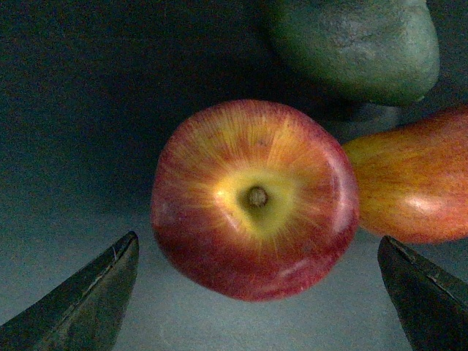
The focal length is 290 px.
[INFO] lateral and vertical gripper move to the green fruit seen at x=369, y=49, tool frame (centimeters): 5 right, then 6 up
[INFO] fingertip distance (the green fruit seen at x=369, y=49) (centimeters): 9
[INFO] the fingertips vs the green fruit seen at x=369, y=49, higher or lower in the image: lower
